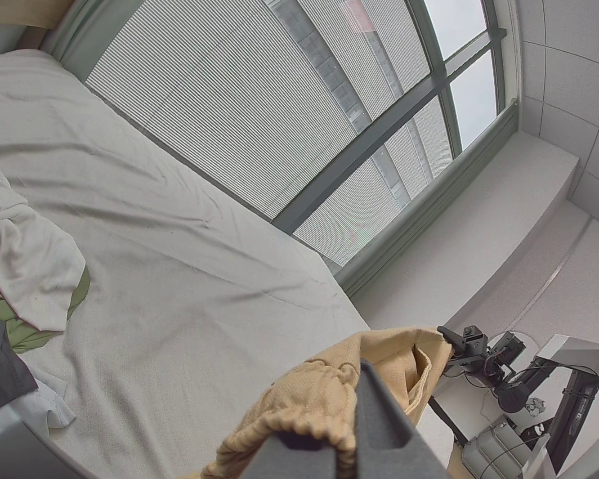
1. Say the depth of the surface at (451, 388). Measure in metres.
1.90 meters.
2. For the surface at (545, 186) and the surface at (459, 42), whose distance to the camera is larger?
The surface at (545, 186).
3. 0.4 meters: is the surface at (210, 276) farther than that from the camera? Reply YES or NO.
YES.
4. Looking at this photo, what's the depth of the surface at (355, 250)? Measure in metres.
2.02 meters.
5. Need to know the nearer one: the surface at (185, 328) or the surface at (321, 133).
The surface at (185, 328).
6. If I drew a straight line from the surface at (451, 388) to the surface at (185, 328), how long would it be? Measure in metres.
2.76 meters.
7. Straight-line distance, the surface at (459, 42) to the surface at (545, 186)? Measure in metres.
1.59 meters.
8. Compute the norm of the vector from the surface at (321, 133) to the surface at (210, 276). Measure in metres.
1.15 meters.
